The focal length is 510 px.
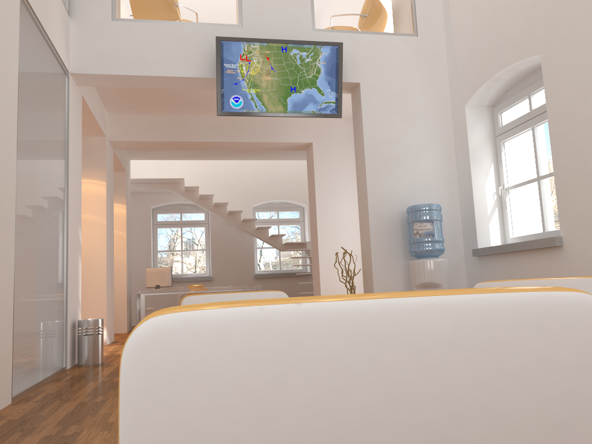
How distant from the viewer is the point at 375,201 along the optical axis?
19.0ft

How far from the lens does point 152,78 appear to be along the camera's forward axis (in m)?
5.56

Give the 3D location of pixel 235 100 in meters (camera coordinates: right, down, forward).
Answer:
(-0.65, -1.31, 5.52)

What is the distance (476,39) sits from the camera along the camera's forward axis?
5.55 metres

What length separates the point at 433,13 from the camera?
6.25 metres

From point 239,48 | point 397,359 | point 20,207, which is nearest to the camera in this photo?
point 397,359

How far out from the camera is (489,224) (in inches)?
223

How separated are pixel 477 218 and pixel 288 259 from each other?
882cm

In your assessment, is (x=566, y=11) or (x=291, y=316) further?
(x=566, y=11)

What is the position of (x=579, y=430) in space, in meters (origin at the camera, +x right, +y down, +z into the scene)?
(0.51, 0.38, 0.92)

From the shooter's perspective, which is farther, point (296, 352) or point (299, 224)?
point (299, 224)

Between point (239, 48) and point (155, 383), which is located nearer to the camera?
point (155, 383)

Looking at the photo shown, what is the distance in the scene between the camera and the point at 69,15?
5.38 metres

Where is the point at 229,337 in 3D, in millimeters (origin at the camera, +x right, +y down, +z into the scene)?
(-112, 194, 859)

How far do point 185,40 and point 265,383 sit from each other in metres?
5.38

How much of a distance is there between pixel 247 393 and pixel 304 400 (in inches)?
3.8

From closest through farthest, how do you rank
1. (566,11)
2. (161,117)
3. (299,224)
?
(566,11)
(161,117)
(299,224)

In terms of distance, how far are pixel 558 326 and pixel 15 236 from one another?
3673 millimetres

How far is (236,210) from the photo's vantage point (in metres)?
10.8

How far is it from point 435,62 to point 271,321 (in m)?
5.94

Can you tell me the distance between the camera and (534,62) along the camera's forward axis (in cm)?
491

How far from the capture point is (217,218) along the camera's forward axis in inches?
465

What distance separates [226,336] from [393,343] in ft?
0.95
